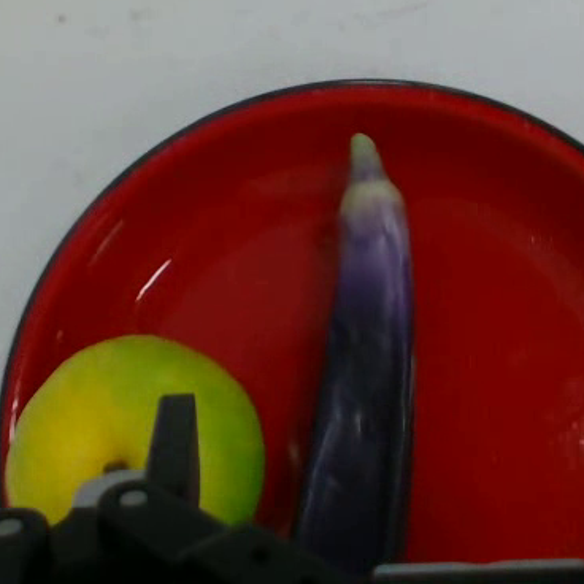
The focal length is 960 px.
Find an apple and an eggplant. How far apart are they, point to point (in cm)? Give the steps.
Apple: at (115, 432), depth: about 29.7 cm
Eggplant: at (364, 384), depth: about 33.1 cm
Difference across the image: about 8.2 cm
Depth difference = 33.1 - 29.7 = 3.4 cm
Distance = sqrt(difference across the image^2 + depth difference^2) = sqrt(8.2^2 + 3.4^2) = 8.9 cm
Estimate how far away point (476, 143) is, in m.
0.344
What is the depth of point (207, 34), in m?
0.407
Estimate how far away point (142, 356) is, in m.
0.314
